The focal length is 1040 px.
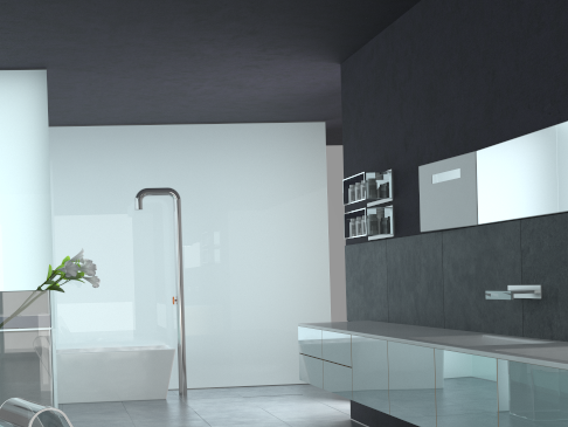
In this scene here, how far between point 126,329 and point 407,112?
6598 mm

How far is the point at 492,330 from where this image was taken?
751 centimetres

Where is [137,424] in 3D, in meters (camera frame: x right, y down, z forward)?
(-1.58, 2.28, 11.01)

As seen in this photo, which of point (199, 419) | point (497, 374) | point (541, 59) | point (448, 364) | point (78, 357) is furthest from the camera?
point (78, 357)

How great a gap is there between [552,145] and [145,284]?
8.83 meters

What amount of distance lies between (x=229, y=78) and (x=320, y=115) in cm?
314

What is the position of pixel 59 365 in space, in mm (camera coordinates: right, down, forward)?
(-2896, 1953, 13072)

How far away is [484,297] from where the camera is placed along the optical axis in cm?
765

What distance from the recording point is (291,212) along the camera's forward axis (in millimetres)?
15086

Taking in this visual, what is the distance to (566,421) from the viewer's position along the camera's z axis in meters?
4.91

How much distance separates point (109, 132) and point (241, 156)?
6.28ft

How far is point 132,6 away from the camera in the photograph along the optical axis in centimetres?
857

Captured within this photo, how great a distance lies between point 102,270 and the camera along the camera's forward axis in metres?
14.4

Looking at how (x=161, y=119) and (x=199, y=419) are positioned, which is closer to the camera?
(x=199, y=419)

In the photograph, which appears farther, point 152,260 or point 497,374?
point 152,260

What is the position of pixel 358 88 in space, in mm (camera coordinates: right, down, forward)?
(730, -1247, 10739)

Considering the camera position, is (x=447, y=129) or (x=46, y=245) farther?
(x=46, y=245)

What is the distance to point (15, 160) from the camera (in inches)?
416

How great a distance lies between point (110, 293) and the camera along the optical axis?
14.4 m

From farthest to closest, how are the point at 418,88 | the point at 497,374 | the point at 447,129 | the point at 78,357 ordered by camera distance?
the point at 78,357, the point at 418,88, the point at 447,129, the point at 497,374

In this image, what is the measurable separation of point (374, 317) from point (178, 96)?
412 centimetres

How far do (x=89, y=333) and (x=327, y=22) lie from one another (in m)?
6.65

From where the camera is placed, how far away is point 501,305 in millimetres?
7357
